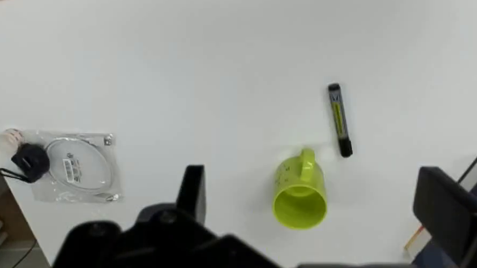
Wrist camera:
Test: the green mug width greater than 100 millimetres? No.
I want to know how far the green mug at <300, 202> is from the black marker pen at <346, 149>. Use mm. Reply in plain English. Close to 125 millimetres.
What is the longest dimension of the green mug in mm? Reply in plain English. That's around 124 millimetres.
